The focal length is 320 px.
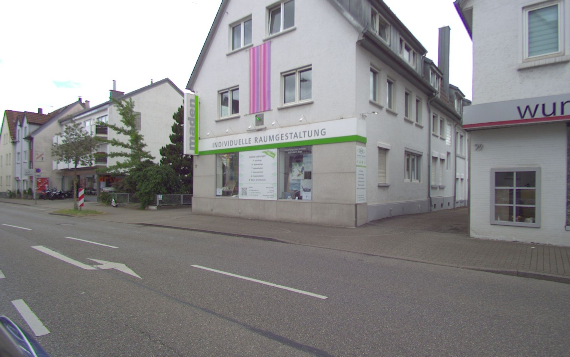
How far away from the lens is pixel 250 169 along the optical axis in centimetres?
1462

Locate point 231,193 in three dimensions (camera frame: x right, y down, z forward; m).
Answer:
(-2.85, 0.78, 17.25)

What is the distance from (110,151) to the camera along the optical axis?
30.6 meters

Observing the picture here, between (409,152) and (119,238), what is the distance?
13377mm

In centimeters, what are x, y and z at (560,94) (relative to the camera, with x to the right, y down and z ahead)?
(641, -189, 756)

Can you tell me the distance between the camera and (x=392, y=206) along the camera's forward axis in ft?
45.2

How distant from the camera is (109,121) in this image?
30552 mm

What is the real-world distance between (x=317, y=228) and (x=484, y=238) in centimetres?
492

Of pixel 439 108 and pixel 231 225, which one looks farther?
pixel 439 108

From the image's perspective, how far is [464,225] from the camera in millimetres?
11527

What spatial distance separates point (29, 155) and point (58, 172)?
13.1 feet

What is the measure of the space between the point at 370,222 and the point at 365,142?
113 inches

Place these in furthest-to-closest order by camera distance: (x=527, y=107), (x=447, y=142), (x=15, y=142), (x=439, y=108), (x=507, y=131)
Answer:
(x=15, y=142), (x=447, y=142), (x=439, y=108), (x=507, y=131), (x=527, y=107)

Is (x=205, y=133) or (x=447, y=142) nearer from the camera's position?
(x=205, y=133)

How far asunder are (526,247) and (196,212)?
14.1 meters

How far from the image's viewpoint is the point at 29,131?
3974 cm

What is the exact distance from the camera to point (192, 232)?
459 inches

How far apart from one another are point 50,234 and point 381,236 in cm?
1071

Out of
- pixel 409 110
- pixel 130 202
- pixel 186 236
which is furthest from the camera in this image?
pixel 130 202

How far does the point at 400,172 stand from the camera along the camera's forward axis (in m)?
14.9

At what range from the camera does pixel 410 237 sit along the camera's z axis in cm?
937

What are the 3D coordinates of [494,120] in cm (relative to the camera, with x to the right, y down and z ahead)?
(538, -143, 834)

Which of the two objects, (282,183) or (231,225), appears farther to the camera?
(282,183)
